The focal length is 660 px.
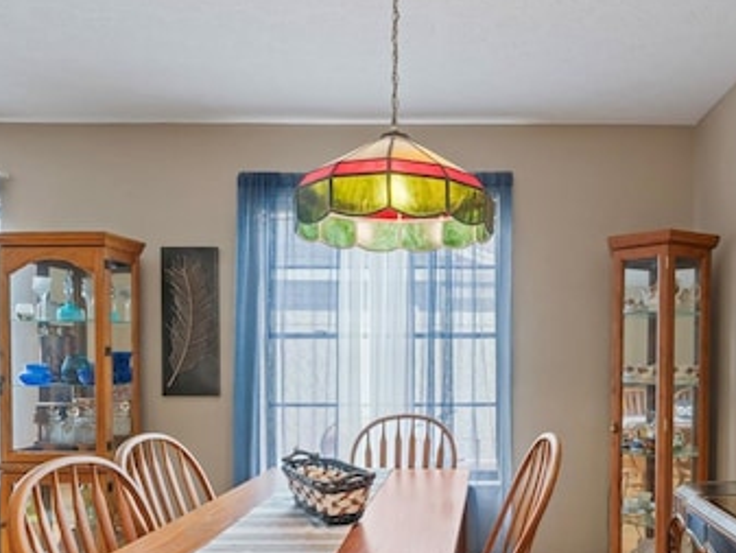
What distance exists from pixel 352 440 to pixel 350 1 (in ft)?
7.22

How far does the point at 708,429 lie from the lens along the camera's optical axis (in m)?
3.02

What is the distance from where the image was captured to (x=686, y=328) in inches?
120

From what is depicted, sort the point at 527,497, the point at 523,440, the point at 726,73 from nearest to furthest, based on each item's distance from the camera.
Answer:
the point at 527,497
the point at 726,73
the point at 523,440

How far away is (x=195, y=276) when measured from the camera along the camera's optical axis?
12.9 ft

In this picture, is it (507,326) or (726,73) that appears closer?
(726,73)

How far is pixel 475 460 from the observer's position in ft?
11.7

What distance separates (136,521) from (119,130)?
2.60 meters

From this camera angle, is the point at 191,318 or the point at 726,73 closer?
the point at 726,73

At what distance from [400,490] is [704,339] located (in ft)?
5.63

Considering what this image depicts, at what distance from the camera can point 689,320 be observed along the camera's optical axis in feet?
9.99

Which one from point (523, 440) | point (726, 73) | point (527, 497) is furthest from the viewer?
point (523, 440)

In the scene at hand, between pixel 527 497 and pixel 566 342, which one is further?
pixel 566 342

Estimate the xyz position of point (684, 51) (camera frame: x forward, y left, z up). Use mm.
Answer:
(2741, -1350, 953)

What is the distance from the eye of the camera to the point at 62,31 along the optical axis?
302 centimetres

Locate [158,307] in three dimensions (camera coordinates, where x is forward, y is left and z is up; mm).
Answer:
(3957, 1138, -194)

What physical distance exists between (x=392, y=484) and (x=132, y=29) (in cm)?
208

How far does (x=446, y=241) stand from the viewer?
232cm

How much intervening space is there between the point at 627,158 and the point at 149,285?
2.78 m

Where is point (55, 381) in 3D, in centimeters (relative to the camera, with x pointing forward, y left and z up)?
(371, 158, -57)

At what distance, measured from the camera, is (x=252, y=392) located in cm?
377

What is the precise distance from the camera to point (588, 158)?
3.66 m

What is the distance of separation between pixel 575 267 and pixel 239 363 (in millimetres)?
1944
